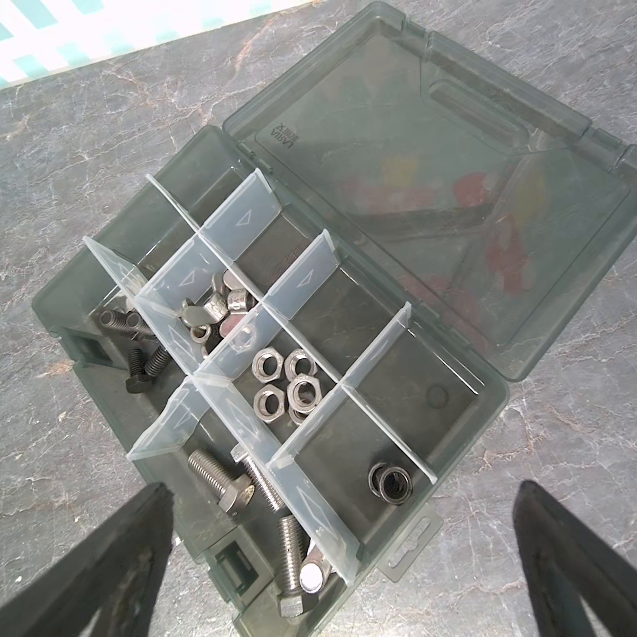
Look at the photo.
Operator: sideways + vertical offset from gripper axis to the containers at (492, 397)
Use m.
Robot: The alignment correction needed for the containers at (492, 397) in the gripper's frame is 0.094 meters right and 0.058 meters down.
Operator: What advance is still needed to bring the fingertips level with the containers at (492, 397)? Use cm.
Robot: The forward offset of the containers at (492, 397) from the gripper's fingertips along the approach axis is 10.9 centimeters.
